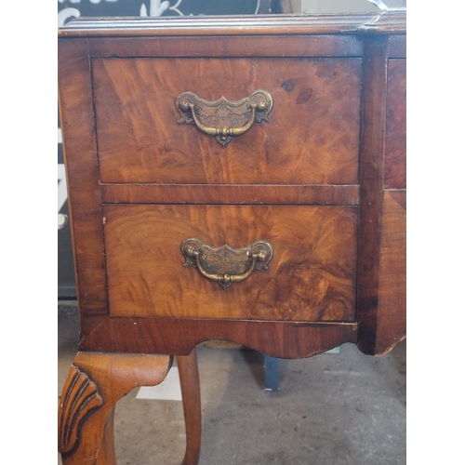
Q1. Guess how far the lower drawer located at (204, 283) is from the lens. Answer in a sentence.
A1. I'd say 84.0 centimetres.

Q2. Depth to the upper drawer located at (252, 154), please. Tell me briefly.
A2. Close to 80.3 centimetres.

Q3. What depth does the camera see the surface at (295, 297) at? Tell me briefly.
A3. 83.3 centimetres.

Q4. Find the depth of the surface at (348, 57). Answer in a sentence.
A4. I'd estimate 77.3 centimetres.

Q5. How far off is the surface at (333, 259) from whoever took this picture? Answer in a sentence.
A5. It's about 82.1 centimetres away.

